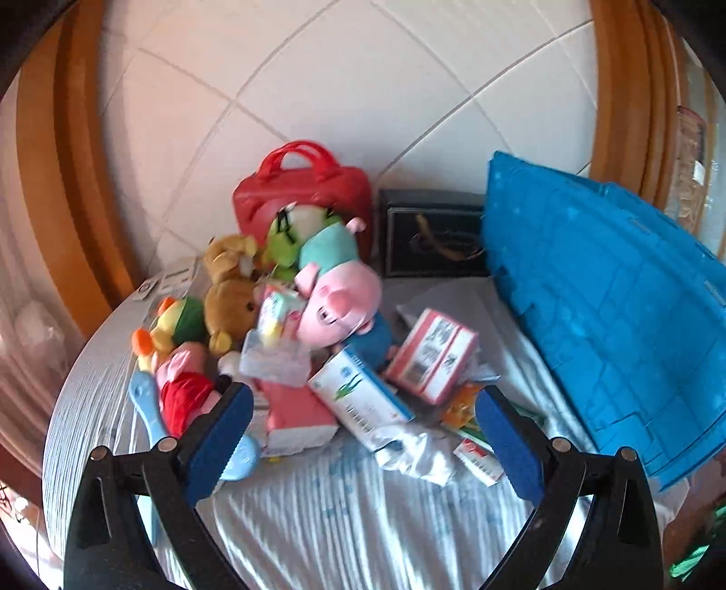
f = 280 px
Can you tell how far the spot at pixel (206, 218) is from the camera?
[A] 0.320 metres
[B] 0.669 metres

[B] 0.669 metres

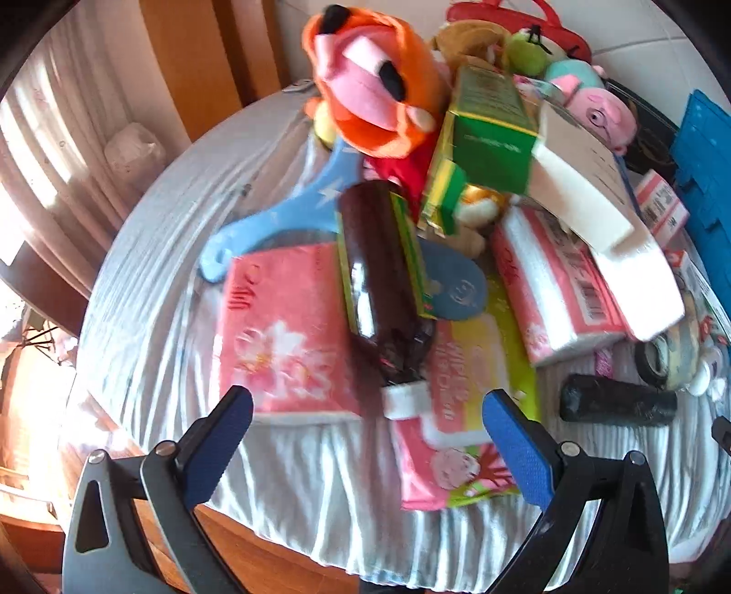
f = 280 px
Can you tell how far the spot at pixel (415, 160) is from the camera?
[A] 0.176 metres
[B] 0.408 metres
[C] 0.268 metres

[A] 0.176 metres

